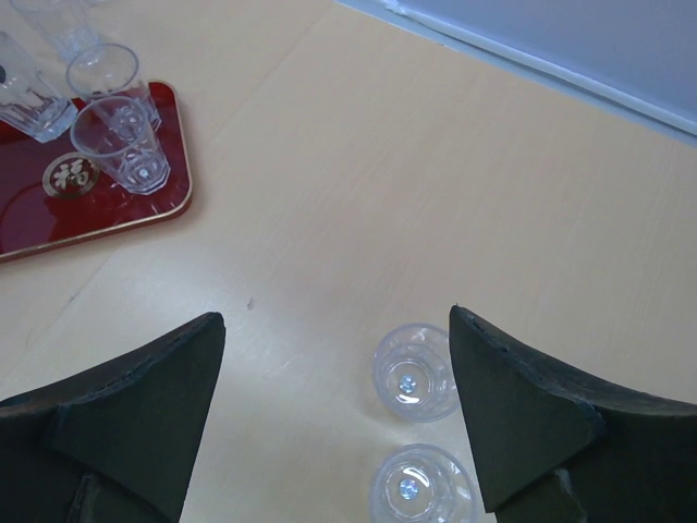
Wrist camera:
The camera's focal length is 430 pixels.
Operator: For the gold emblem to be deleted by the crop, which half of the frame should be trimmed off, left or right?
Robot: Left.
Operator: Moving the gold emblem away from the photo's centre by pushing: which side is the pusher on, right or left?
Robot: Right.
